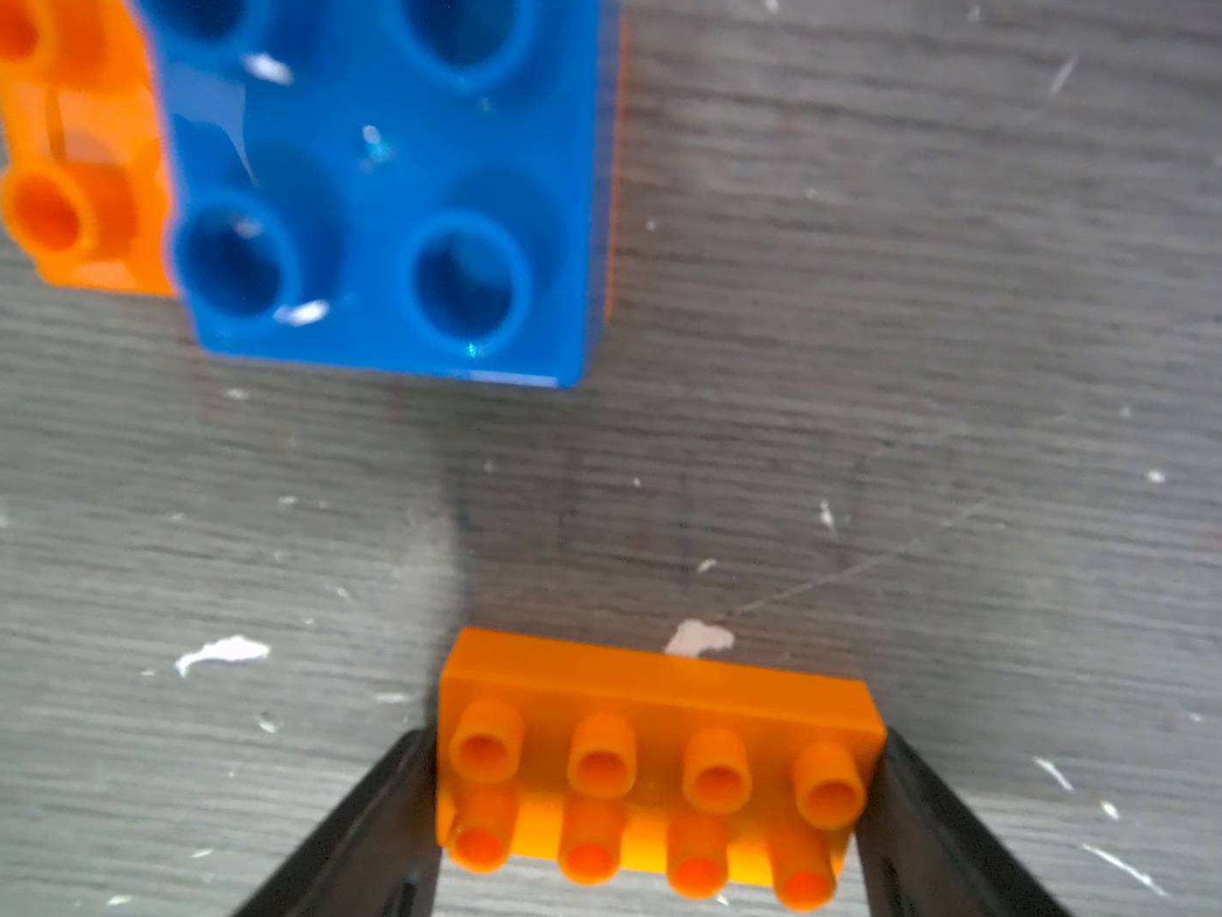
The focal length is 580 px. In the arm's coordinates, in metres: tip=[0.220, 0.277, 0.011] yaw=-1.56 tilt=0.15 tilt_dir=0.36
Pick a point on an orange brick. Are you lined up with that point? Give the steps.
Orange brick: at (693, 771)
Spot straight below the gripper: (675, 754)
Gap right in the picture ≈ 0.003 m
Gap up in the picture ≈ 0.011 m (measured parallel to the ground, though from here the point appears below the landing spot)
Picture right, in the arm's axes = (cos(yaw), sin(yaw)) = (cos(-1.56), sin(-1.56)) = (0.011, -1.000)
Picture up, in the arm's axes = (-sin(yaw), cos(yaw)) = (1.000, 0.011)
Move = gap right × picture right + gap up × picture up = 0.003 × (0.011, -1.000) + 0.011 × (1.000, 0.011) = (0.011, -0.003) m
New position = tip + move = (0.220, 0.277) + (0.011, -0.003) = (0.231, 0.274) m
Length of the move = √(0.011² + (-0.003)²) = 0.011 m
Lined up (within 0.02 m)? 0.011 < 0.02, so yes
